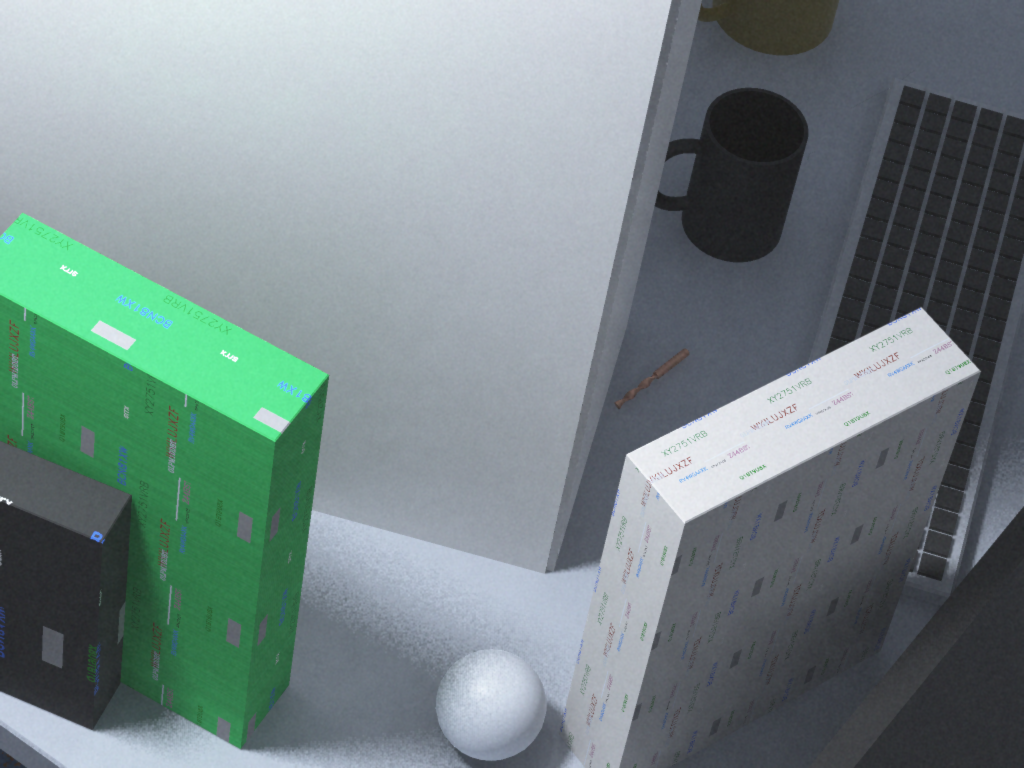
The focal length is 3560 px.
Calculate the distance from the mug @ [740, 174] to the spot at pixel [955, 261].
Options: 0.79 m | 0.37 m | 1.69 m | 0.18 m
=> 0.18 m
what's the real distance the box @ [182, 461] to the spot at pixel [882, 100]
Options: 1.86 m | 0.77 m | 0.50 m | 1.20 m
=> 0.77 m
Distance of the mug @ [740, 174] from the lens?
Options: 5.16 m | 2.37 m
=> 2.37 m
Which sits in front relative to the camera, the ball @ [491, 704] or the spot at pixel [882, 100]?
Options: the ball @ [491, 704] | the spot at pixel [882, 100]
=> the ball @ [491, 704]
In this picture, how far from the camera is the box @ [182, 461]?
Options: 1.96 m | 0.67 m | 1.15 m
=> 1.96 m
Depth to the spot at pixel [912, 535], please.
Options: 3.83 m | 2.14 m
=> 2.14 m
